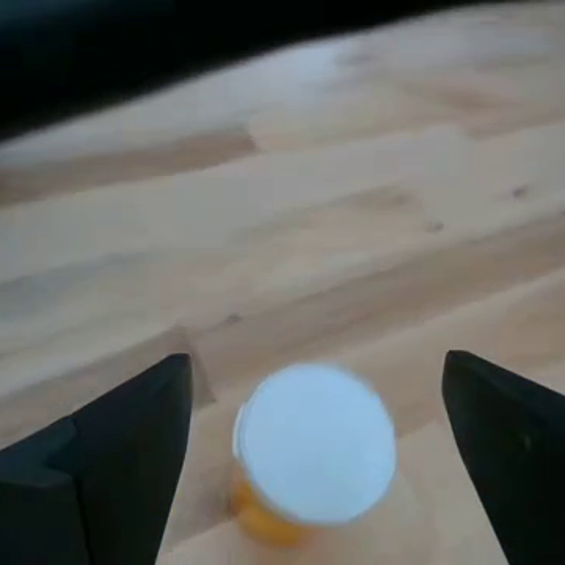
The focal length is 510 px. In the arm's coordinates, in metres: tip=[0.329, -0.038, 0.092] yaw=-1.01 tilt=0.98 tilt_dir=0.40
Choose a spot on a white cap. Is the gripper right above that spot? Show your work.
White cap: pixel (313, 441)
Spot straight below the gripper: (280, 436)
Error right in the image ≈ 0.009 m
Error up in the image ≈ -0.001 m
Image right, in the arm's axes = (cos(yaw), sin(yaw)) = (cos(-1.01), sin(-1.01)) = (0.532, -0.847)
Image up, in the arm's axes = (-sin(yaw), cos(yaw)) = (0.847, 0.532)
Move = error right · image right + error up · image up = 0.009 · (0.532, -0.847) + (-0.001) · (0.847, 0.532) = (0.004, -0.008) m
New position = tip + move = (0.329, -0.038) + (0.004, -0.008) = (0.333, -0.046) m
Distance to move = √(0.004² + (-0.008)²) = 0.009 m
Lined up (within 0.02 m)? 0.009 < 0.02, so yes
